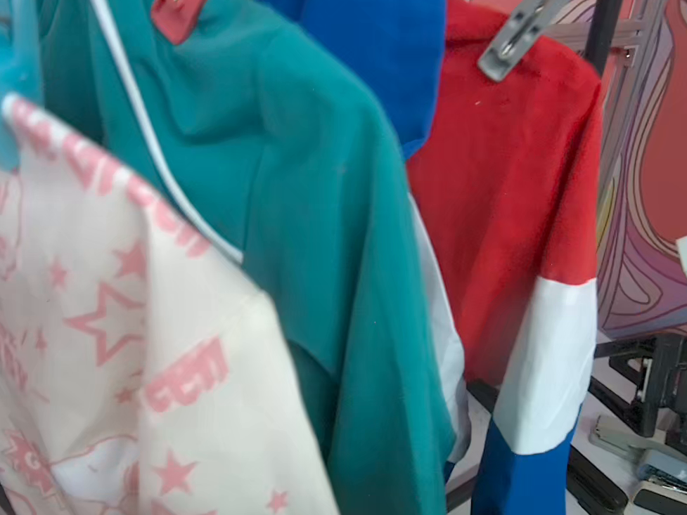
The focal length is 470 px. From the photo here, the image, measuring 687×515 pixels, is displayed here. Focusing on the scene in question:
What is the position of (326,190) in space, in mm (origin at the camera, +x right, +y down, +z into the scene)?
(-4, -15, 121)

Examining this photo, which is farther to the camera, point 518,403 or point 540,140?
point 518,403

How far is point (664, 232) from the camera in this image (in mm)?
768

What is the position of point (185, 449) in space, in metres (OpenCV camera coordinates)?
(-0.036, 0.041, 0.105)

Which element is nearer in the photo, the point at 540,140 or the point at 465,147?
the point at 540,140

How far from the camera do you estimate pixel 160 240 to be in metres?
0.10

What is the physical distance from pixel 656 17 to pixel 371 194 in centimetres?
82.9

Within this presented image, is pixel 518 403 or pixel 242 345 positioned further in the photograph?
pixel 518 403

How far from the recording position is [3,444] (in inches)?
8.05

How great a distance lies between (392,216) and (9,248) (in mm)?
100

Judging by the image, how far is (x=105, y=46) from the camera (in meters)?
0.15

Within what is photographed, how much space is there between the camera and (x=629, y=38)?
2.419 ft

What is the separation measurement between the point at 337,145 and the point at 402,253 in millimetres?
29

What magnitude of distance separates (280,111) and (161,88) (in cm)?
4.9

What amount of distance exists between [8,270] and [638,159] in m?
0.90

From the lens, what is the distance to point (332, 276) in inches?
5.13

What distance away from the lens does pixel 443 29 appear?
0.599 feet

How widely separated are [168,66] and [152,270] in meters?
0.08

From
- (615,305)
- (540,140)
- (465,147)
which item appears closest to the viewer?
(540,140)

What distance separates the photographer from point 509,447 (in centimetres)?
21.4

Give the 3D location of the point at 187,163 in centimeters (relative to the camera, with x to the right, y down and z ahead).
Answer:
(-4.8, -2.7, 15.2)

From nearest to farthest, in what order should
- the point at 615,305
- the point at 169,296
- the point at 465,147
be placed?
the point at 169,296 → the point at 465,147 → the point at 615,305

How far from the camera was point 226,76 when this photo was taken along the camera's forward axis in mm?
136
